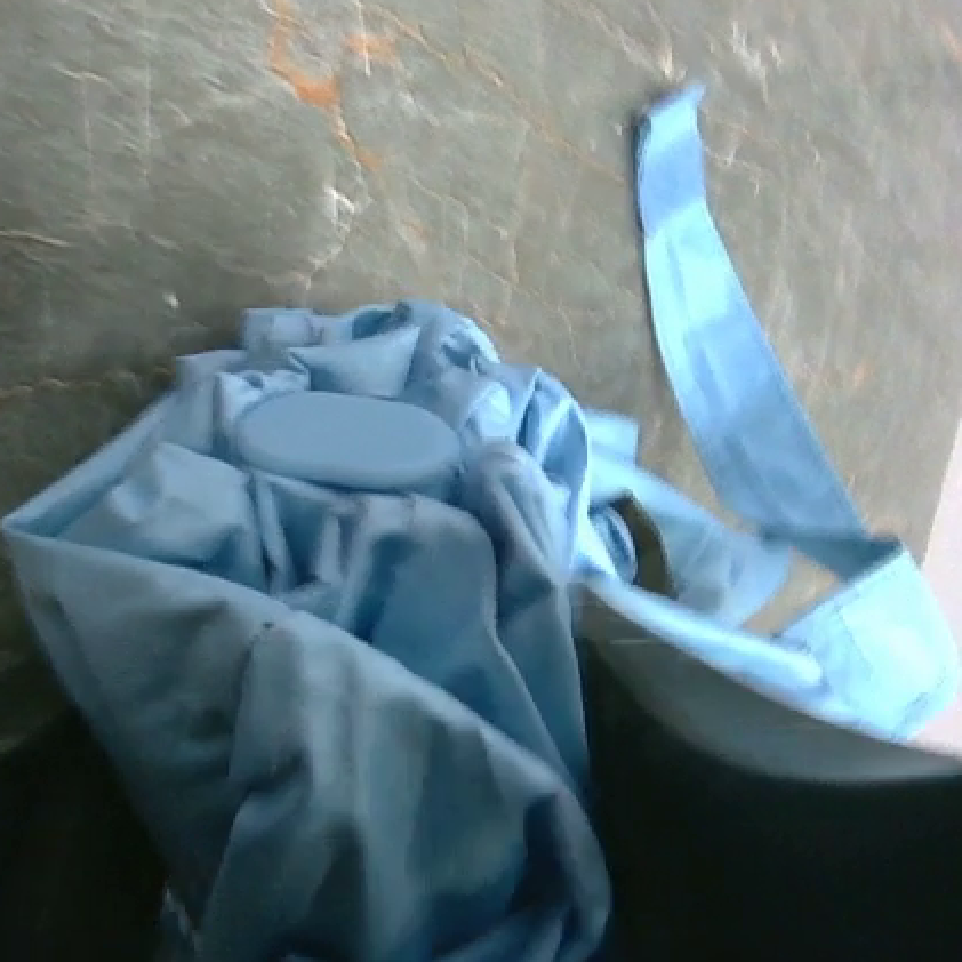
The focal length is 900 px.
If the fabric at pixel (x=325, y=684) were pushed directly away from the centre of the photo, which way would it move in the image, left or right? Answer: left
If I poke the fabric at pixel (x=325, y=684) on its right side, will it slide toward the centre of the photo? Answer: no
